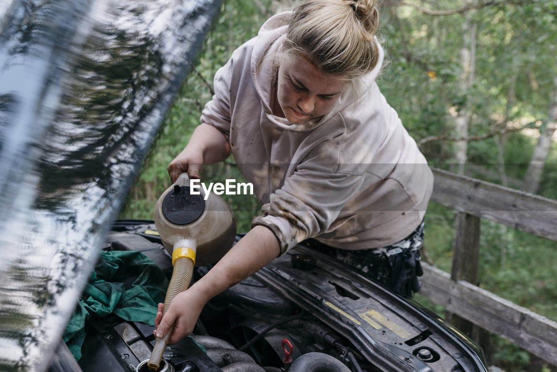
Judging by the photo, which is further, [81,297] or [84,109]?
[81,297]

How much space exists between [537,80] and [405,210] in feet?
31.5

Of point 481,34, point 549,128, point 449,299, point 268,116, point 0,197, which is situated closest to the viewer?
point 0,197

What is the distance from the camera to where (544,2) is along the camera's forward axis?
4.81 m

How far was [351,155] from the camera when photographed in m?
1.71

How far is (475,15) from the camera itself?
6.74 m

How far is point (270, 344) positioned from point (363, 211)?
2.41 feet

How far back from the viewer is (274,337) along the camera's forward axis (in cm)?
187

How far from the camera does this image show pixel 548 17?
501cm

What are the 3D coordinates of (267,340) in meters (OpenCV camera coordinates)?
(-0.05, 0.63, 1.87)

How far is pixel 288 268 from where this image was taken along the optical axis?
2.17 m

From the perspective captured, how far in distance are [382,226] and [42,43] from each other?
1.69m

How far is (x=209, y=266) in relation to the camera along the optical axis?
2.11 metres

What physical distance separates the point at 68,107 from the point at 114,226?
1.53 meters

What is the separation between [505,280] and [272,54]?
5.00 m

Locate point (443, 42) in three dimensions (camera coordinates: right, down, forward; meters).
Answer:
(3.02, -2.62, 8.39)

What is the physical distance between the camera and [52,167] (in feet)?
3.21

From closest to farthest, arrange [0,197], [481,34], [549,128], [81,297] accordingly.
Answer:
[0,197]
[81,297]
[549,128]
[481,34]

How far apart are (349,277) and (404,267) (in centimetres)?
45

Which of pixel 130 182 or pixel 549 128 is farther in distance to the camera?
pixel 549 128

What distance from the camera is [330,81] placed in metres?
1.50

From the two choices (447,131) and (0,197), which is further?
(447,131)

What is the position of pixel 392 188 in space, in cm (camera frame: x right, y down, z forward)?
(52, 1, 209)
